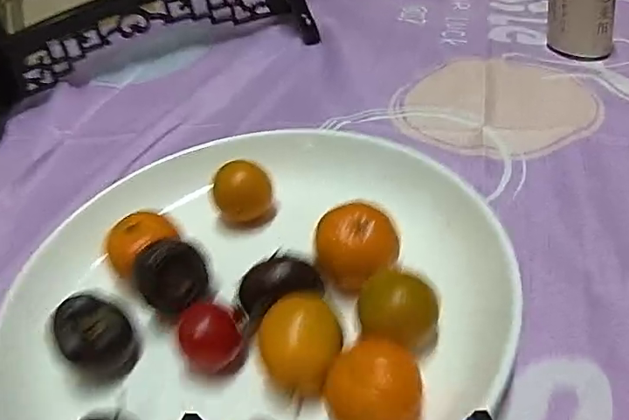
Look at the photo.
Please state how far the red tomato at 208,330 has to travel left/right, up/down and forward/back, in directions relative to the camera, to get to the white plate at 456,243. Report lengths in m.
Answer:
0.112 right, 0.039 up, 0.034 forward
Is the red tomato at 208,330 narrower than a width of 0.013 meters? Reply YES or NO.
Answer:
NO.
